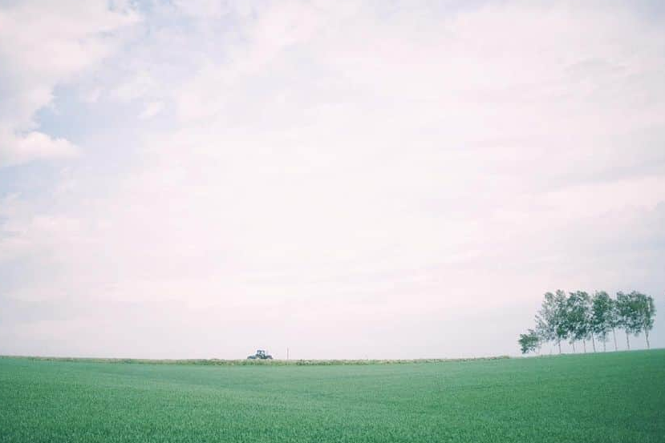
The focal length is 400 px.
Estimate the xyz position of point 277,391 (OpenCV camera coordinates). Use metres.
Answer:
(-3.89, 11.65, 27.45)

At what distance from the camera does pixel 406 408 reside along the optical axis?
60.2 feet

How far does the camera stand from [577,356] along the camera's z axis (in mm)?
76262

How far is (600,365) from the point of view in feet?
136

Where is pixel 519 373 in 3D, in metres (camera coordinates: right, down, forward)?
(15.96, 13.36, 37.25)

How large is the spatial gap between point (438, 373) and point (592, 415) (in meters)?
29.2

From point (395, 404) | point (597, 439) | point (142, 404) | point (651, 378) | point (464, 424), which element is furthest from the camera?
point (651, 378)

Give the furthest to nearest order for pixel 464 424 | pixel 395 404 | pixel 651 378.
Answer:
pixel 651 378 → pixel 395 404 → pixel 464 424

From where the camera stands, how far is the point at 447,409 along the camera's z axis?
1739 centimetres

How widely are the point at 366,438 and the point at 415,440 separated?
119 cm

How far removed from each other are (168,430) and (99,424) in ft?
7.37

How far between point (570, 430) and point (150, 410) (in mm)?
13472

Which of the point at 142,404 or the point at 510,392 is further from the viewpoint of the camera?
the point at 510,392

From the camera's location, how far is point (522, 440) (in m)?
10.5

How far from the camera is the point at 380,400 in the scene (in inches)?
854

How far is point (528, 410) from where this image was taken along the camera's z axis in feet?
53.8

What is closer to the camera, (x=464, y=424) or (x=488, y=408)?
(x=464, y=424)

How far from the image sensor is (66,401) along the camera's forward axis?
14963 millimetres

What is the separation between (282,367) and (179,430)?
58440 millimetres

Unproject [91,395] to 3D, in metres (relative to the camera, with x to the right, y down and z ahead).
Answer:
(-11.10, 8.03, 17.61)

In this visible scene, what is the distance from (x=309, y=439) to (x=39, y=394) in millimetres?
13525

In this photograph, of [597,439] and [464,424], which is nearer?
[597,439]

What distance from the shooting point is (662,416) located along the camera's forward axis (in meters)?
14.0
